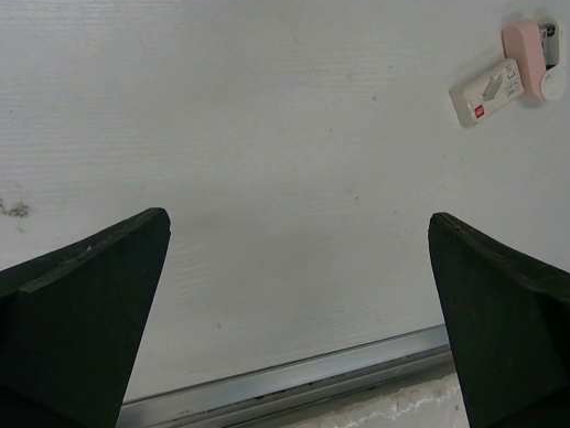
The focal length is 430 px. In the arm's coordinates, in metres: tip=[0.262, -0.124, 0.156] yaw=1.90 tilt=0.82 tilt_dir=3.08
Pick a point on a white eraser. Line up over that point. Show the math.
White eraser: at (479, 97)
Where the gripper would land: (221, 167)
Offset right in the image ≈ 0.188 m
Offset up in the image ≈ 0.047 m
Image right, in the arm's axes = (cos(yaw), sin(yaw)) = (cos(1.90), sin(1.90)) = (-0.323, 0.946)
Image up, in the arm's axes = (-sin(yaw), cos(yaw)) = (-0.946, -0.323)
Move = offset right × image right + offset up × image up = 0.188 × (-0.323, 0.946) + 0.047 × (-0.946, -0.323) = (-0.105, 0.163) m
New position = tip + move = (0.262, -0.124) + (-0.105, 0.163) = (0.157, 0.039) m
Length of the move = √((-0.105)² + 0.163²) = 0.194 m
Lined up to begin with (within 0.02 m)? 0.194 ≥ 0.02, so no
